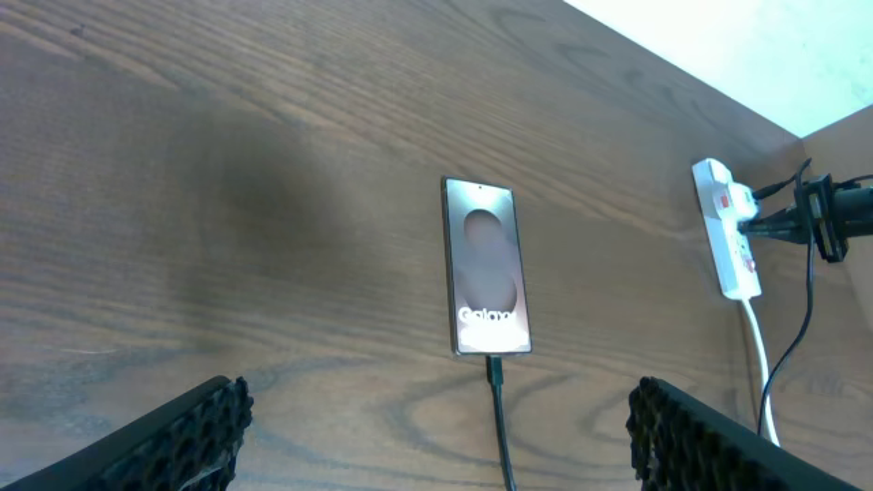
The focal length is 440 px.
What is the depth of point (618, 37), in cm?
67.6
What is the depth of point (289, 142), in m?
0.351
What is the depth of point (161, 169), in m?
0.298
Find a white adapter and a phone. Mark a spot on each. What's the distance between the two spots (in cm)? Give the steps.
White adapter: at (729, 205), depth ~ 58.7 cm
Phone: at (480, 227), depth ~ 41.2 cm
Gap across the image ~ 35.0 cm
Depth gap = 58.7 - 41.2 = 17.5 cm
Total distance = sqrt(gap across the image**2 + depth gap**2) = sqrt(35.0**2 + 17.5**2) = 39.1 cm
